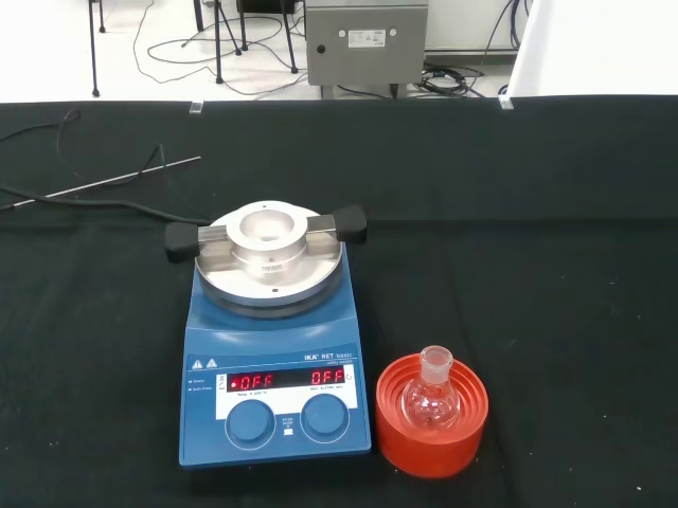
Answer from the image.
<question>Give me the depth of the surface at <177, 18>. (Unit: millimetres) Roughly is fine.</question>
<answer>2999 millimetres</answer>
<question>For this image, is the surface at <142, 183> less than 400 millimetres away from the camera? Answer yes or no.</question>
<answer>no</answer>
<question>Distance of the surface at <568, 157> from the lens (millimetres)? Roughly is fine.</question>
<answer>933 millimetres</answer>
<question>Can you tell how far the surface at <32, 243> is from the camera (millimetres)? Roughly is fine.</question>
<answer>777 millimetres</answer>
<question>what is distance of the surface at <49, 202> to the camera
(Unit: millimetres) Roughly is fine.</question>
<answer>839 millimetres</answer>
